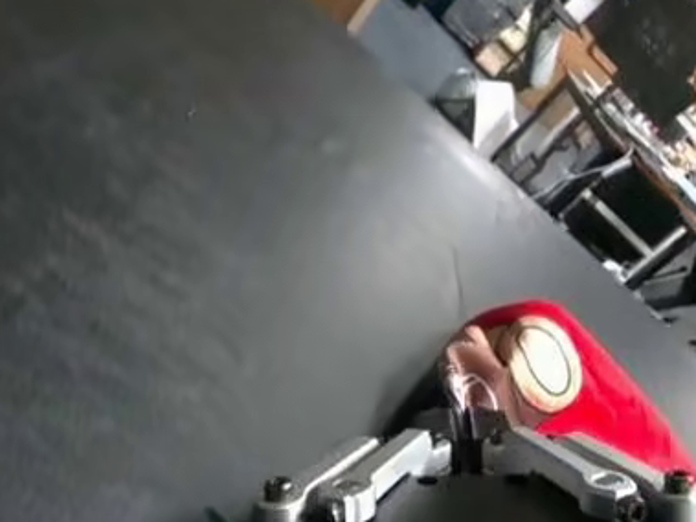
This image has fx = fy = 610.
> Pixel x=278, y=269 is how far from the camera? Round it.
approximately 25 cm
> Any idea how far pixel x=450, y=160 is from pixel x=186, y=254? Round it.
approximately 30 cm
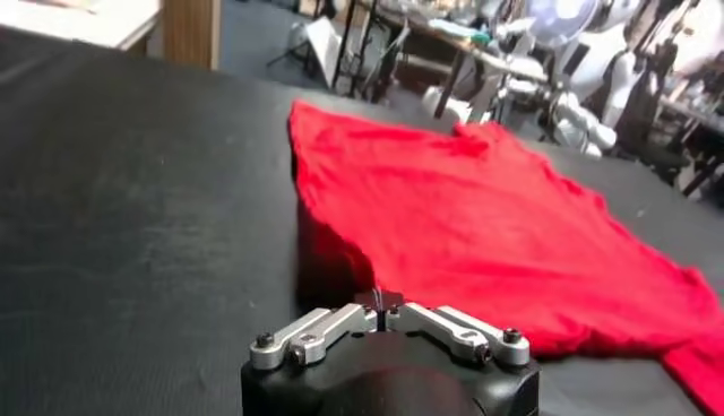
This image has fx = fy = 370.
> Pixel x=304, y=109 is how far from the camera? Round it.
approximately 55 cm
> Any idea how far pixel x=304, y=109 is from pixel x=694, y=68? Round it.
approximately 438 cm
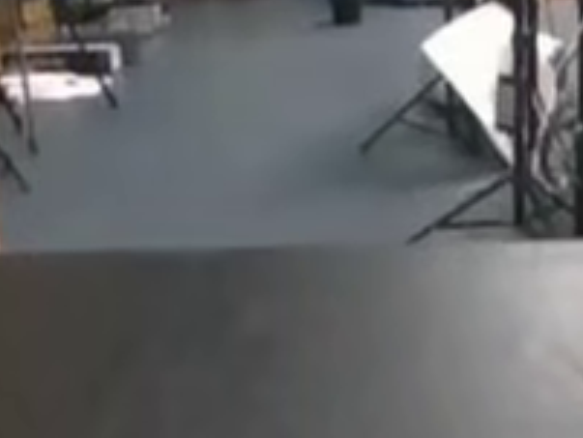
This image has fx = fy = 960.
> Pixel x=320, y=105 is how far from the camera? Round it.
approximately 413 cm
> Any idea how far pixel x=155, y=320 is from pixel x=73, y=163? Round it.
approximately 323 cm
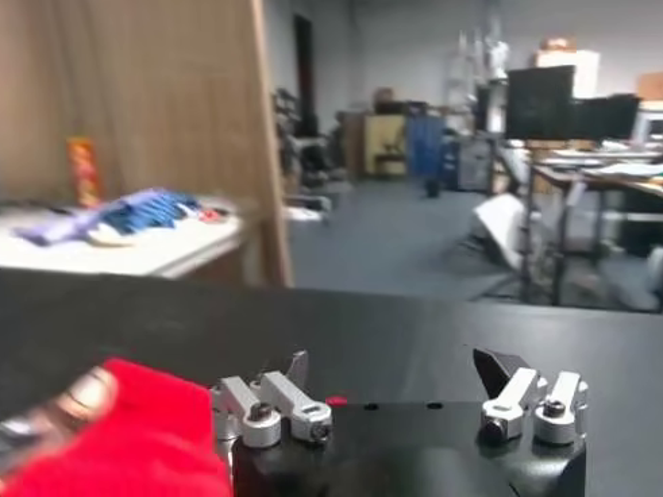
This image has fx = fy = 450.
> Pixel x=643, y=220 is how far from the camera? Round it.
approximately 313 cm
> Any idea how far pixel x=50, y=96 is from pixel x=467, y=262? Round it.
approximately 272 cm
